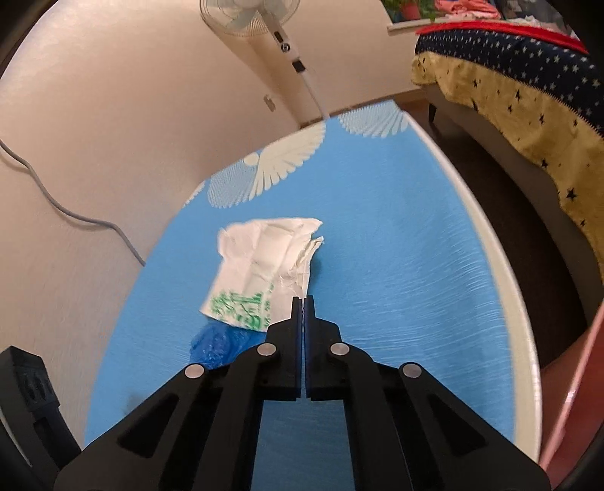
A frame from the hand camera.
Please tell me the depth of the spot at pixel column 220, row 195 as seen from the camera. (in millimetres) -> about 390 mm
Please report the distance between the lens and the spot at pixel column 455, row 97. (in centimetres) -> about 41.8 cm
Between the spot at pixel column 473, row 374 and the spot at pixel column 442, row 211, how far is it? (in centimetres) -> about 11.1 cm
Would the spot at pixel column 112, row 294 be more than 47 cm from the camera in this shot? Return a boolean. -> false
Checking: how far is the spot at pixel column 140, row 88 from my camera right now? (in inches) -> about 13.7 in
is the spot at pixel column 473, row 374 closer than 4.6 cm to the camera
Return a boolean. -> false
